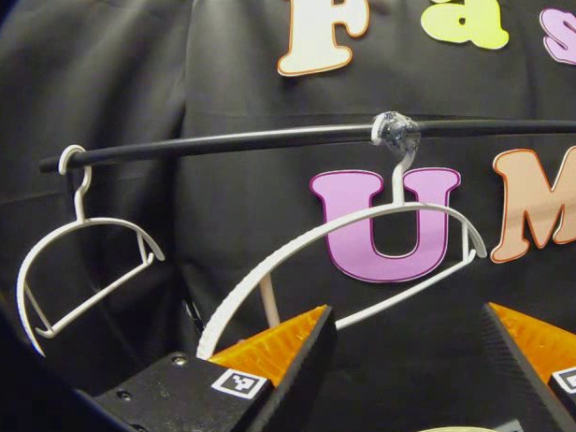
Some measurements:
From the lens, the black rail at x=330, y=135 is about 0.232 meters away.
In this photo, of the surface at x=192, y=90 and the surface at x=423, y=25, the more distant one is the surface at x=192, y=90.
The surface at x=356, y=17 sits 0.507 meters from the camera.
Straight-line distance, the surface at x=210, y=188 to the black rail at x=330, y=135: 0.443 meters.
